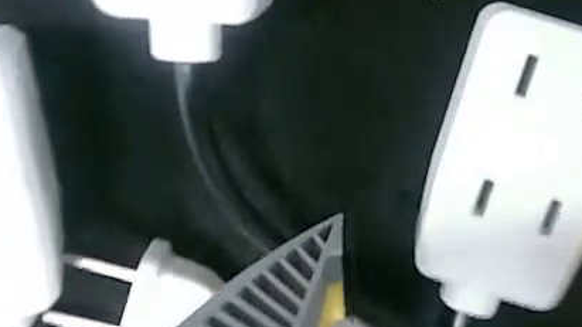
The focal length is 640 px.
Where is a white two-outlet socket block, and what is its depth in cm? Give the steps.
Pixel: (551, 98)
Edge pixels: (478, 318), (576, 26)
Size in the image = √((576 - 478)² + (318 - 26)²) = 308 px
Physical size ≈ 5.6 cm
Depth = focal length × physical size / size in the image = 640 × 5.6 / 308 = 11.6 cm
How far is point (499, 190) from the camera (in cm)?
11.3
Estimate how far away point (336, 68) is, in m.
0.12
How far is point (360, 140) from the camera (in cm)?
12.7
